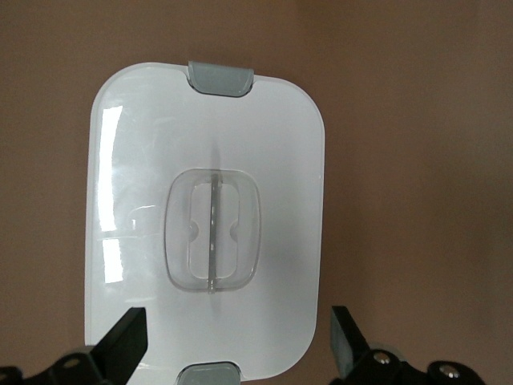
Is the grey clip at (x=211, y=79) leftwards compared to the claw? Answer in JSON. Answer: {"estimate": true}
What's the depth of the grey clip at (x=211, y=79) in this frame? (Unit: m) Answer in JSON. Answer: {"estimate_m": 0.304}
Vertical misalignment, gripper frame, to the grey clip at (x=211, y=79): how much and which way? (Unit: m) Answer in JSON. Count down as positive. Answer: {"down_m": -0.163}
